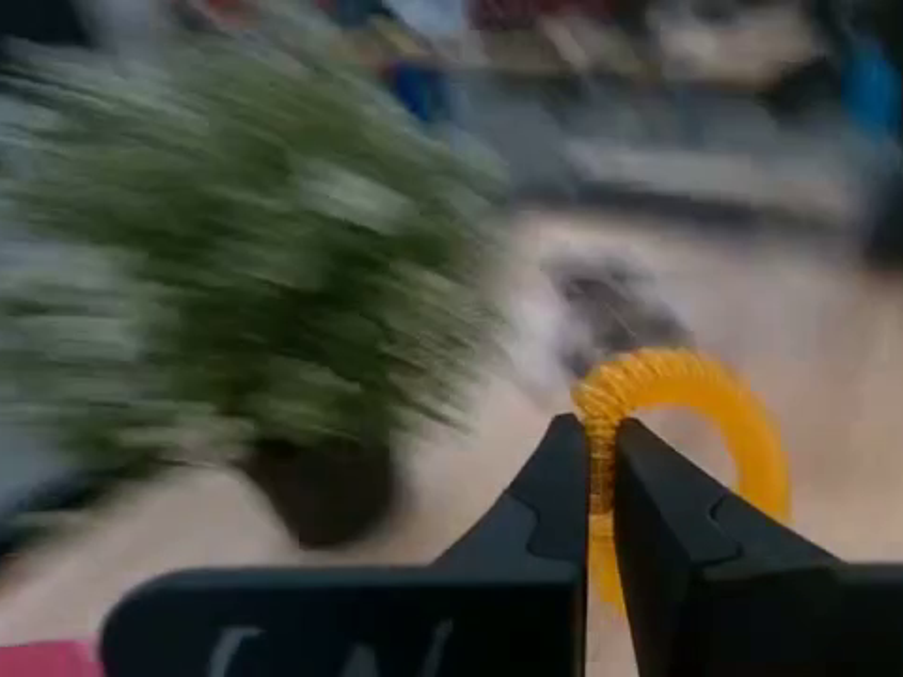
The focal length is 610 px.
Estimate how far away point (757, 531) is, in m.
0.065
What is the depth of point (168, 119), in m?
0.185
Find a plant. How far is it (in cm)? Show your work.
Pixel: (266, 307)
Opposite edges: (56, 263), (488, 227)
Apparent size = √((488 − 56)² + (263 − 227)²) = 433 px
Real size ≈ 14.5 cm
Distance from the camera = focal length × real size / apparent size = 610 × 14.5 / 433 = 20.4 cm
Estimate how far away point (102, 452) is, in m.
0.207
